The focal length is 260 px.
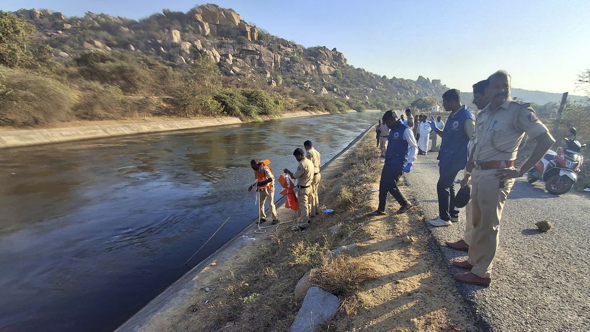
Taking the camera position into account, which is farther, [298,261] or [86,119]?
[86,119]

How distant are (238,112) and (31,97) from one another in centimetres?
2398

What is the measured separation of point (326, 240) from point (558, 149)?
699cm

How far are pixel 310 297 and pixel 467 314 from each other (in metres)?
1.46

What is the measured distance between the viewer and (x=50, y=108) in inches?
758

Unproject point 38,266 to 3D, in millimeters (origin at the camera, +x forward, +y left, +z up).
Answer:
(5035, 4900, -1915)

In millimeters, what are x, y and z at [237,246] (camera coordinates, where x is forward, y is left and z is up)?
(5598, 1226, -1718)

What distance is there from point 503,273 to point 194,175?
11.2 meters

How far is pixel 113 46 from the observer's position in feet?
245

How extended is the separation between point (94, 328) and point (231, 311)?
7.41 feet

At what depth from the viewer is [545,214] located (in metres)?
4.79

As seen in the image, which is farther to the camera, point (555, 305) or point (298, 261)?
point (298, 261)

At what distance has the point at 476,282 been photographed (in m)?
2.68

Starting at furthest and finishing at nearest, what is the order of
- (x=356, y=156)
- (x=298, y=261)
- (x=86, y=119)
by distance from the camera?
(x=86, y=119) > (x=356, y=156) > (x=298, y=261)

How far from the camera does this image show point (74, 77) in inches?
1163

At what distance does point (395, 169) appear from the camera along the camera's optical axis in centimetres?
462

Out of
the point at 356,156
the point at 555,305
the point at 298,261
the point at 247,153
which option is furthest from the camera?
the point at 247,153

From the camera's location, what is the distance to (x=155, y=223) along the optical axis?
22.9 feet

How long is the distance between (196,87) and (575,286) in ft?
120

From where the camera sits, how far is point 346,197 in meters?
6.46

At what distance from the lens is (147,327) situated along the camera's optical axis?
3439 millimetres

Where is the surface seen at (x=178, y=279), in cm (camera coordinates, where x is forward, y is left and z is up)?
(491, 217, -212)
